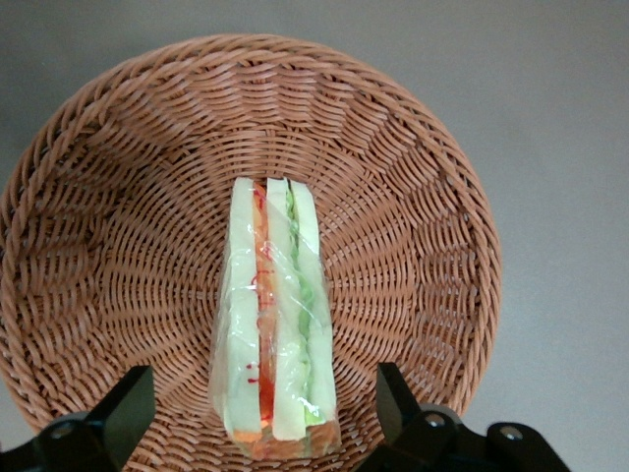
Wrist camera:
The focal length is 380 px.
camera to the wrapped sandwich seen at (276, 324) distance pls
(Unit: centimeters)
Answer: 17.0 centimeters
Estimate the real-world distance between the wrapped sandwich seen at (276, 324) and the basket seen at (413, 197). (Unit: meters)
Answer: 0.129 meters
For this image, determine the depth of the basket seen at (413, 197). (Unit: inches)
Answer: 9.7 inches
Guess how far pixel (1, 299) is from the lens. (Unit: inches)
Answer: 8.1 inches
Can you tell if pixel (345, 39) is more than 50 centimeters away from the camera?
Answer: No
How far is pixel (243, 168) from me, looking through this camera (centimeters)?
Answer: 24.9 centimeters
